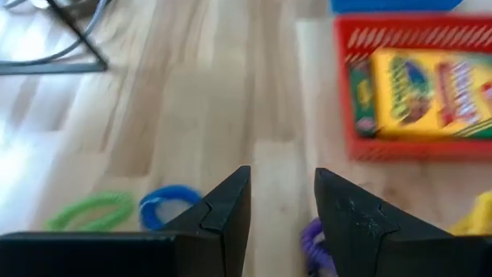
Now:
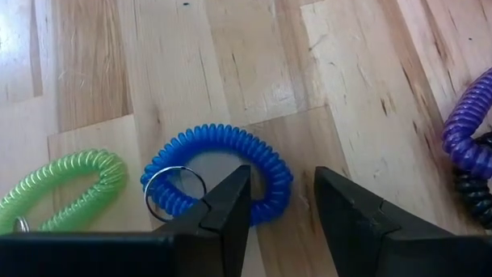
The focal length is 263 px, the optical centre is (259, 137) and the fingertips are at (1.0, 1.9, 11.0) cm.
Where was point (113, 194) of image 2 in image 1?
[122, 219]
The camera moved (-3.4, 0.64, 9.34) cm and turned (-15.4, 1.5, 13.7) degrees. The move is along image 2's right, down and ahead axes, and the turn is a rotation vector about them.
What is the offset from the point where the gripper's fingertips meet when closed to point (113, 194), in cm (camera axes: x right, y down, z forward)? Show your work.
In image 1: (122, 219)
Lens distortion: small
Corrected for the turn = (122, 219) rotated by (15.4, -1.5, -13.7) degrees = (136, 176)
Parallax in x = 136 − 113 = 23 px
Pixels from centre = 136 − 259 = -123 px
Depth = (focal length × move right − pixels from centre × move ahead) ÷ parallax = (263 × (-3.4) − (-123) × 9.34) ÷ 23 = (-894.2 − (-1148.82)) ÷ 23 = 254.62 ÷ 23 = 11.1 cm
Right of the camera = (x − centre x) × depth ÷ focal length = (113 − 259) × 11.1 ÷ 263 = -6.2 cm
Down from the camera = (y − centre y) × depth ÷ focal length = (194 − 137) × 11.1 ÷ 263 = 2.4 cm
Offset = (right, down, depth) − fingertips = (-6.2, 2.4, 11.1) − (1.0, 1.9, 11.0) = (-7.2, 0.5, 0.1) cm
If I closed now, would that point be between the fingertips? no
